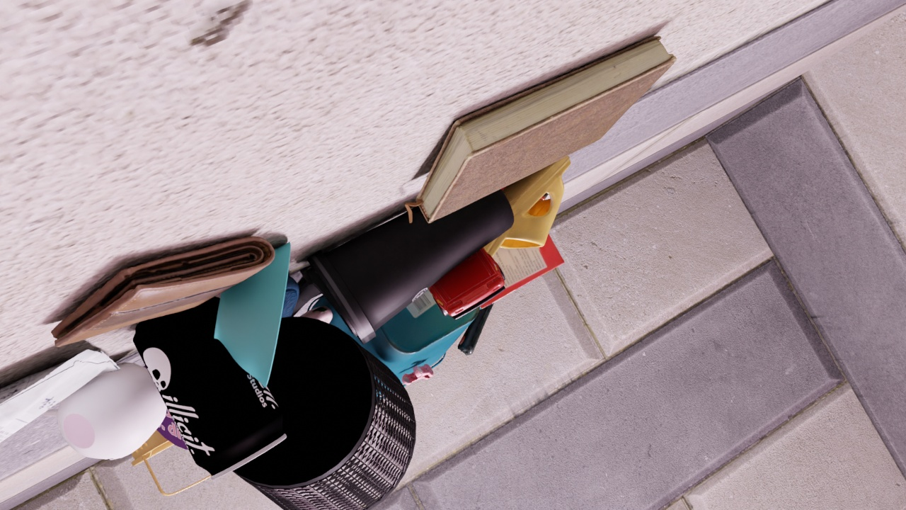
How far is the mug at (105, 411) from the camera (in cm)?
64.4
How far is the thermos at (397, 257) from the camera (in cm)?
69.0
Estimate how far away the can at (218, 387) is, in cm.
56.8
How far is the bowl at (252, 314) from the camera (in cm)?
53.5
